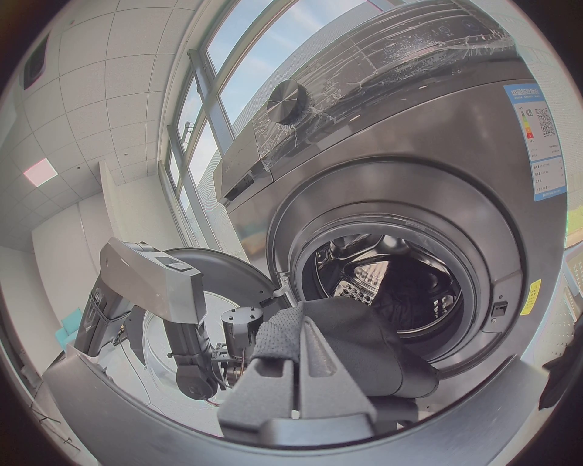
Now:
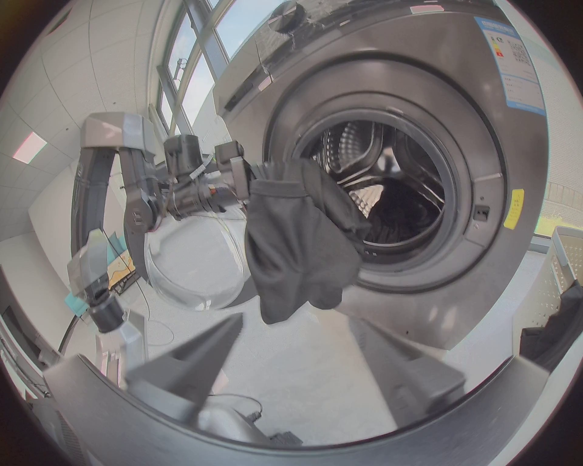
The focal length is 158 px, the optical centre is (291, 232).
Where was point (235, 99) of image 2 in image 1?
[236, 191]
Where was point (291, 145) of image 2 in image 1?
[296, 247]
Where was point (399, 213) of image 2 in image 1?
[409, 286]
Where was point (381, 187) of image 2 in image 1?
[387, 262]
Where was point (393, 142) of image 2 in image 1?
hidden
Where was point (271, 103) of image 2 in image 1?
[273, 204]
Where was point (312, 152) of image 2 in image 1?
[318, 249]
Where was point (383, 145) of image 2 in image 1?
hidden
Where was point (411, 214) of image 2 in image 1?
[421, 285]
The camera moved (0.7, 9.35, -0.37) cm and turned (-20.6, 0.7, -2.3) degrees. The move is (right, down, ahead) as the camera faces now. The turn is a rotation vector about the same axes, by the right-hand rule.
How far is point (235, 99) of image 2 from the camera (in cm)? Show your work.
Same point in image 1: (236, 191)
Lens distortion: too large to triangulate
Depth by eye ≈ 27.1 cm
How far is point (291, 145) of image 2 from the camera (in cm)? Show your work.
Same point in image 1: (296, 247)
Lens distortion: too large to triangulate
Depth by eye ≈ 27.8 cm
